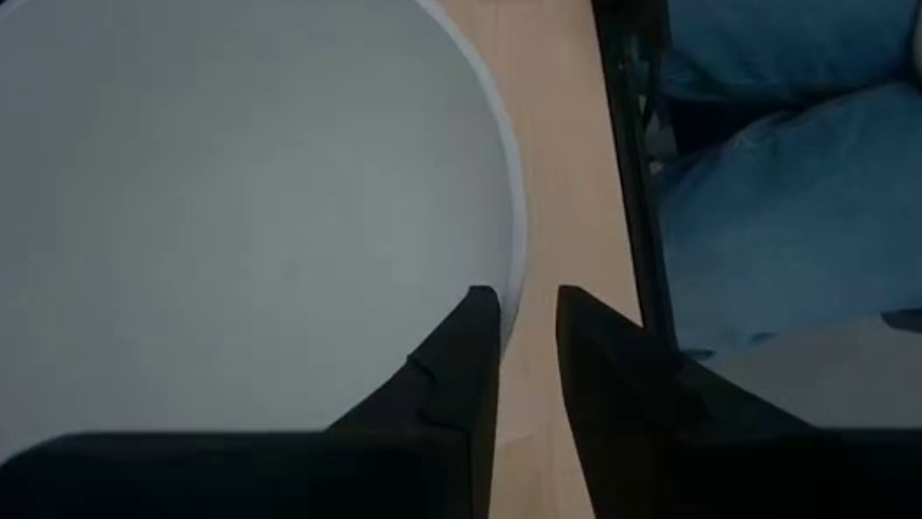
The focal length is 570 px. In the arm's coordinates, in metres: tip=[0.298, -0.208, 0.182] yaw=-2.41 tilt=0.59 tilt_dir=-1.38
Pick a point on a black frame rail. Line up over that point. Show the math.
Black frame rail: pixel (626, 151)
Spot straight below the gripper: (382, 300)
Error right in the image ≈ 0.138 m
Error up in the image ≈ 0.085 m
Image right, in the arm's axes = (cos(yaw), sin(yaw)) = (cos(-2.41), sin(-2.41)) = (-0.744, -0.668)
Image up, in the arm's axes = (-sin(yaw), cos(yaw)) = (0.668, -0.744)
Move = error right · image right + error up · image up = 0.138 · (-0.744, -0.668) + 0.085 · (0.668, -0.744) = (-0.046, -0.155) m
Goal = tip + move = (0.298, -0.208) + (-0.046, -0.155) = (0.252, -0.363) m
Length of the move = √((-0.046)² + (-0.155)²) = 0.162 m
Lined up to begin with (within 0.02 m)? 0.162 ≥ 0.02, so no
